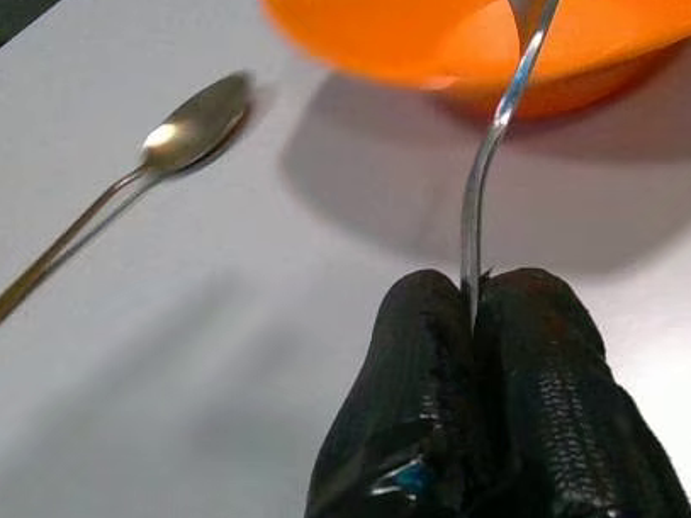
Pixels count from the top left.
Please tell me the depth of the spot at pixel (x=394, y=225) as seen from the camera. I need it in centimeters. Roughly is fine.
24 centimeters.
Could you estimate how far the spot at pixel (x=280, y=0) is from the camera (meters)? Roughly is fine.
0.26 meters.
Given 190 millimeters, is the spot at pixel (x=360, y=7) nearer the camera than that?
No.
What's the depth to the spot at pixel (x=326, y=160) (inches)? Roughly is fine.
11 inches.
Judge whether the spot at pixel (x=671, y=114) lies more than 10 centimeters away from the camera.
Yes.
